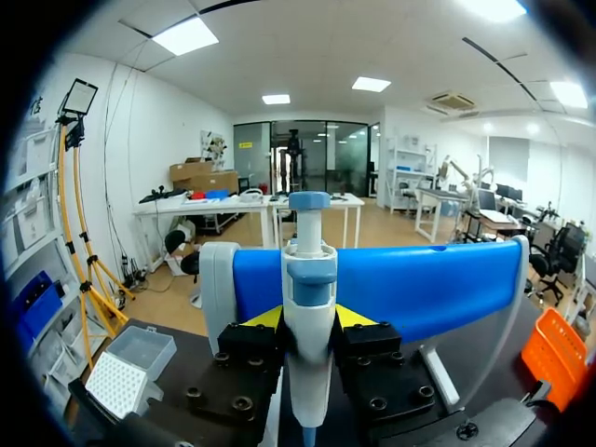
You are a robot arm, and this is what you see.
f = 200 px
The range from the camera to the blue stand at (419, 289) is 10.9 centimetres.
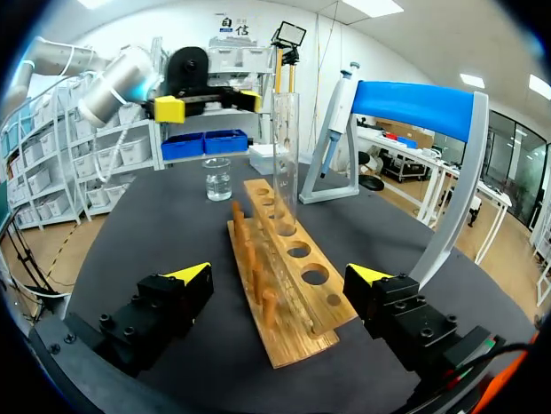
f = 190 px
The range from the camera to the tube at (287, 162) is 14.0 centimetres.
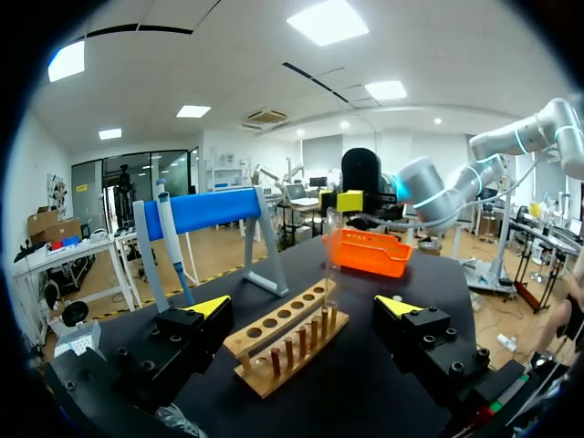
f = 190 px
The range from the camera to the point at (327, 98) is 293.8 centimetres.
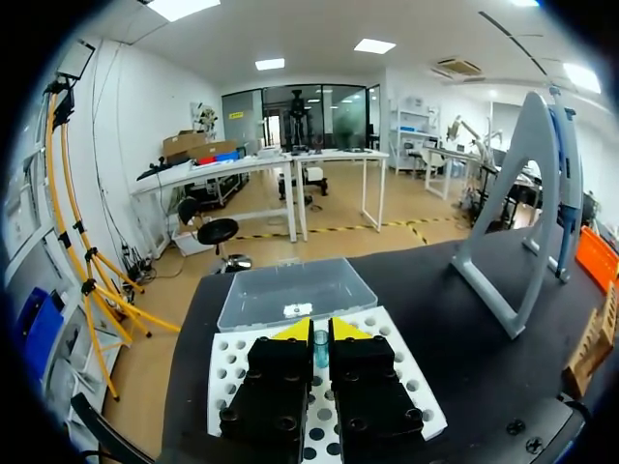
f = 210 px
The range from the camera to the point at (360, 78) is 423.3 centimetres.
